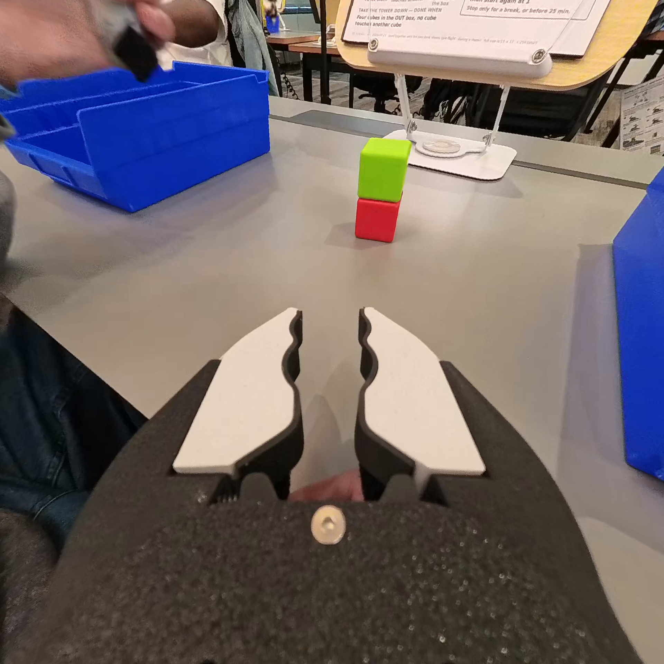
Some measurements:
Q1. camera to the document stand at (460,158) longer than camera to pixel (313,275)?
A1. yep

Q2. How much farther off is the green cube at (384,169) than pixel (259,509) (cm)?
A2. 20.0cm farther.

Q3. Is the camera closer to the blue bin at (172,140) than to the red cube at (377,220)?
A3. nope

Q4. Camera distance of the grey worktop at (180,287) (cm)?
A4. Estimated at 25.2cm.

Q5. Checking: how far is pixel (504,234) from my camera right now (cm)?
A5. Pixel (504,234) sits about 31.1cm away.

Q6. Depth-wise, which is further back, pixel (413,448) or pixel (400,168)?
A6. It would be pixel (400,168).

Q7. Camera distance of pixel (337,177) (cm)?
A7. About 41.2cm from the camera.

